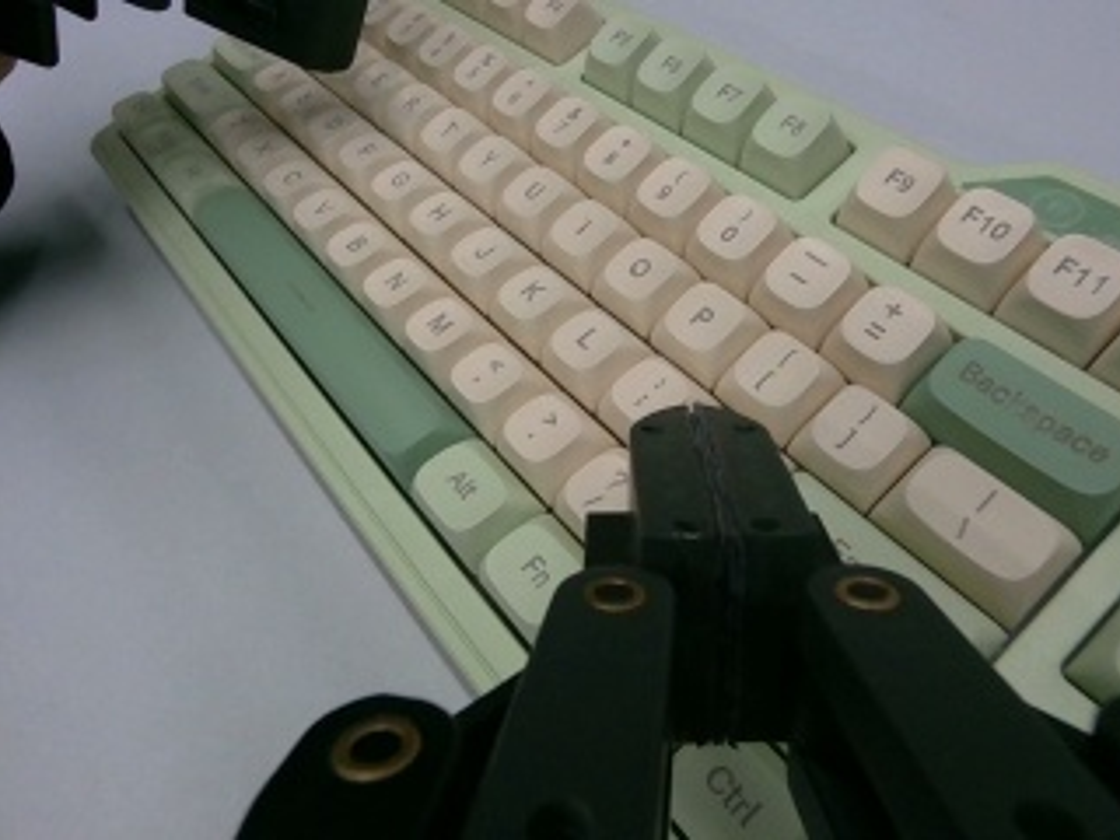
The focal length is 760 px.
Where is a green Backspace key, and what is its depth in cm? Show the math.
Pixel: (1027, 432)
Opposite edges: (1001, 478), (1064, 390)
Size in pixels = sqrt((1064 - 1001)^2 + (478 - 390)^2) = 108 px
True size: about 1.8 cm
Depth = focal length * true size / size in pixels = 760 * 1.8 / 108 = 12.7 cm
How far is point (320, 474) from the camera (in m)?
0.161
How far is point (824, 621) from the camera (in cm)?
6.4
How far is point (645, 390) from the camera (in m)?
0.144
